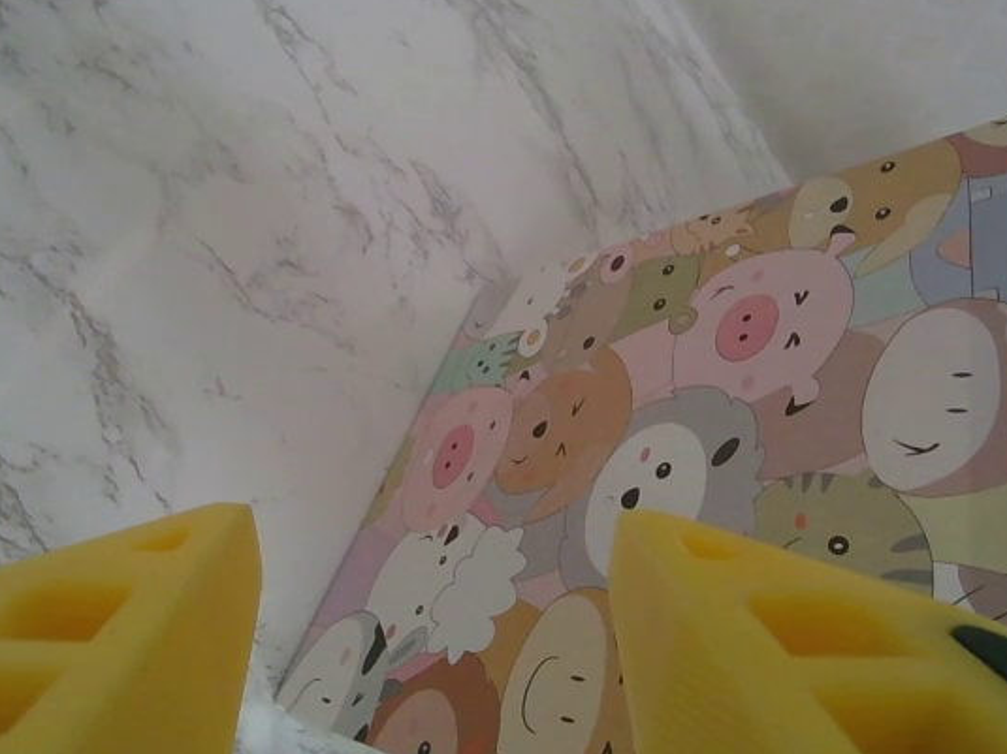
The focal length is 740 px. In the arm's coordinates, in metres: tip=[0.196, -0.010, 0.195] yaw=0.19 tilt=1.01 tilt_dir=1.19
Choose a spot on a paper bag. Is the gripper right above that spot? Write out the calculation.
Paper bag: pixel (716, 435)
Where the gripper would land: (57, 529)
Gap right in the picture ≈ 0.131 m
Gap up in the picture ≈ 0.030 m
Picture right, in the arm's axes = (cos(yaw), sin(yaw)) = (cos(0.19), sin(0.19)) = (0.982, 0.189)
Picture up, in the arm's axes = (-sin(yaw), cos(yaw)) = (-0.189, 0.982)
Move = gap right × picture right + gap up × picture up = 0.131 × (0.982, 0.189) + 0.030 × (-0.189, 0.982) = (0.123, 0.054) m
Goal = tip + move = (0.196, -0.010) + (0.123, 0.054) = (0.319, 0.044) m
Length of the move = √(0.123² + 0.054²) = 0.134 m
Lined up (within 0.02 m)? 0.134 ≥ 0.02, so no
